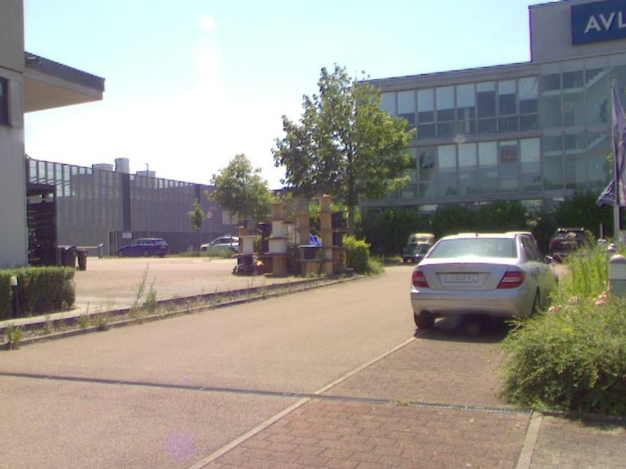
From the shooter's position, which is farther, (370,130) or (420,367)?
(370,130)

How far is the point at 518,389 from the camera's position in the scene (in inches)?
267

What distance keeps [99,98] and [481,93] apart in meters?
35.0

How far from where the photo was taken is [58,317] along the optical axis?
12.3m

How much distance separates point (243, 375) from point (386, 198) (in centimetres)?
4181

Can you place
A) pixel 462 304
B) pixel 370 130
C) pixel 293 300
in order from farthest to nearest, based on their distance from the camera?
pixel 370 130
pixel 293 300
pixel 462 304

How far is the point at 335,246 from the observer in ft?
91.7

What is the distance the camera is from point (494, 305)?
1067cm

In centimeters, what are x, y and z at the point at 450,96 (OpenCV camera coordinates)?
(846, -841, 4858)

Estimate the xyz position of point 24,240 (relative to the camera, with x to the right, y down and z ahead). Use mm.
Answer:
(-5940, 113, 14318)

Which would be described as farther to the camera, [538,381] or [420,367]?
[420,367]

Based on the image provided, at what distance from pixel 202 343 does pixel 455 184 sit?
39444mm

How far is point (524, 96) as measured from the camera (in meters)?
47.6

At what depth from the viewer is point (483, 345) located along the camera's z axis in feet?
33.8

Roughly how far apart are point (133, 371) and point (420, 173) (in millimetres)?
41867

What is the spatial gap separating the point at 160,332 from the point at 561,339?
733 centimetres

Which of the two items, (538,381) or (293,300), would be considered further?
(293,300)

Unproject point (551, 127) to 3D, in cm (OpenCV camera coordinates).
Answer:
(1451, -640, 4881)

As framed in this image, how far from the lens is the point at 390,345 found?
10260 millimetres

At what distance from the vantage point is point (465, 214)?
148ft

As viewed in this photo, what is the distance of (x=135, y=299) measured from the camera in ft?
55.5

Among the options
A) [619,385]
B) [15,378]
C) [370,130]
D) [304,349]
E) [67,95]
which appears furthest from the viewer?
[370,130]

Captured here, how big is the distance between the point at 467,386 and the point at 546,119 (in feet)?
142
